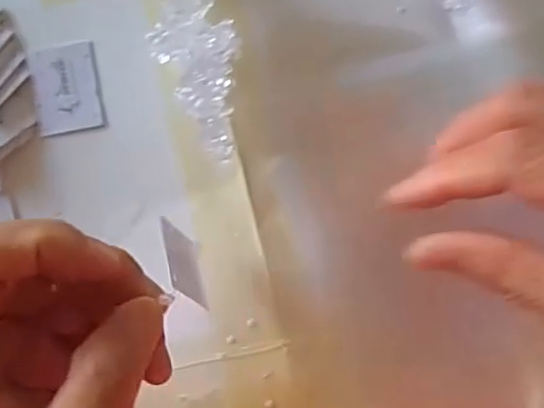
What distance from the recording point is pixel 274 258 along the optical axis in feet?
0.93

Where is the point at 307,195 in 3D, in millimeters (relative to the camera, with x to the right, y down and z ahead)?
(15, -4, 287)

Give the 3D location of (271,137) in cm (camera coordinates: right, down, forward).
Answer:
(-0.1, -3.0, 28.6)

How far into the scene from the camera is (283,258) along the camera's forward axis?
28.4 cm

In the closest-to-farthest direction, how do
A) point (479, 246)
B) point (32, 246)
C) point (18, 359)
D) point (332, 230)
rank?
1. point (32, 246)
2. point (18, 359)
3. point (479, 246)
4. point (332, 230)

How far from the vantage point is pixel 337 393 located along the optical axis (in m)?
0.28

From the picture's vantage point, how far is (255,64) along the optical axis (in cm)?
29.0

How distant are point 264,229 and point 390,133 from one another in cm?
7.1

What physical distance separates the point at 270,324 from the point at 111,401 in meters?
0.11

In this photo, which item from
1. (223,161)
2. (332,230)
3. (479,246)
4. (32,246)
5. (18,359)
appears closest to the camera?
(32,246)

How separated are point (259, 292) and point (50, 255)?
4.61 inches

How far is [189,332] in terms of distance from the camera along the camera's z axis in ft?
0.92

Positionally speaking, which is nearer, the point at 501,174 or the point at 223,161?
the point at 501,174

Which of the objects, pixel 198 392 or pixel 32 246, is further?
pixel 198 392

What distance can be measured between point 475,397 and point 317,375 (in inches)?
2.76

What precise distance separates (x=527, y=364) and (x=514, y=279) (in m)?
0.09

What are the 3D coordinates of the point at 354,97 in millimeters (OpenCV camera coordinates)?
(37, -49, 294)

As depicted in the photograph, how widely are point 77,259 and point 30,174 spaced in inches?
4.68

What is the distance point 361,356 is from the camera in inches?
11.18

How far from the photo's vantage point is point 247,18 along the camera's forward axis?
11.49 inches

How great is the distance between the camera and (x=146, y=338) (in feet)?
0.65

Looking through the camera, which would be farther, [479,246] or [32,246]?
[479,246]

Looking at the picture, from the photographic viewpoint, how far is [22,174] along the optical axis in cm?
29.1
